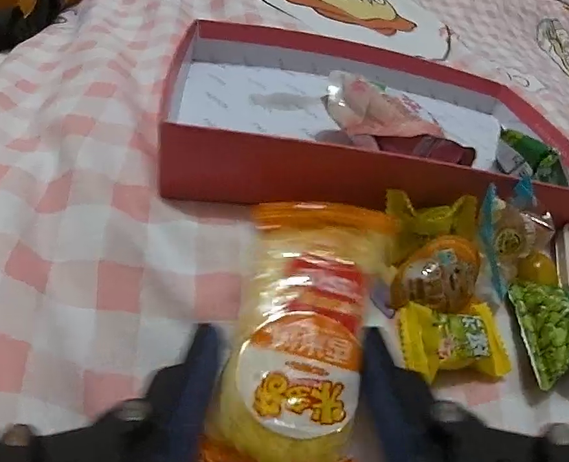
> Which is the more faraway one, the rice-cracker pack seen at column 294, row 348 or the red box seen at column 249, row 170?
That's the red box.
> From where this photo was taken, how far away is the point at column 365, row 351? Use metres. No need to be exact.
0.11 m or so.
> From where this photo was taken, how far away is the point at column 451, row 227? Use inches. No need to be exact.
It's 6 in away.
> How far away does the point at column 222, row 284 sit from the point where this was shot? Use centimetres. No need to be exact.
The camera is 13 cm from the point at column 222, row 284.
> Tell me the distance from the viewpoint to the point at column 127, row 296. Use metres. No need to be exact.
It's 0.12 m away.
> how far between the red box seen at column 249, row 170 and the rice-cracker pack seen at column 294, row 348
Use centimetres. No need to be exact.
Best guess: 7 cm.
